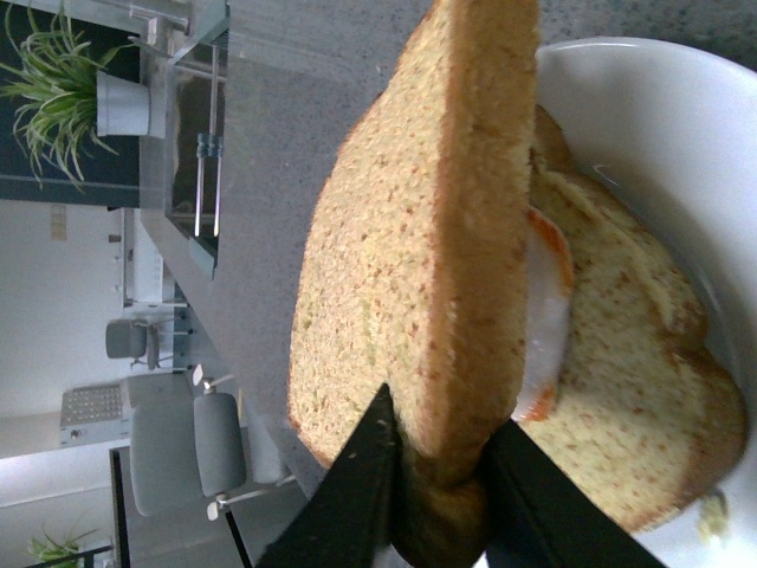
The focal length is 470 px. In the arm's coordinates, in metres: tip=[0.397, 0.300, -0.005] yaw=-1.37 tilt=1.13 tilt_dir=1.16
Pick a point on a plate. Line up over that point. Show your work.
Plate: at (690, 139)
Going straight down, the gripper lands at: (593, 376)
Error right in the picture: about 0.022 m
Error up in the picture: about 0.062 m
Picture right, in the arm's axes = (cos(yaw), sin(yaw)) = (cos(-1.37), sin(-1.37)) = (0.199, -0.980)
Picture up, in the arm's axes = (-sin(yaw), cos(yaw)) = (0.980, 0.199)
Move = error right * picture right + error up * picture up = 0.022 * (0.199, -0.980) + 0.062 * (0.980, 0.199) = (0.065, -0.009) m
New position = tip + move = (0.397, 0.300) + (0.065, -0.009) = (0.462, 0.291) m
Distance to move = sqrt(0.065^2 + (-0.009)^2) = 0.066 m
Lined up already (within 0.02 m)? 0.066 >= 0.02, so no
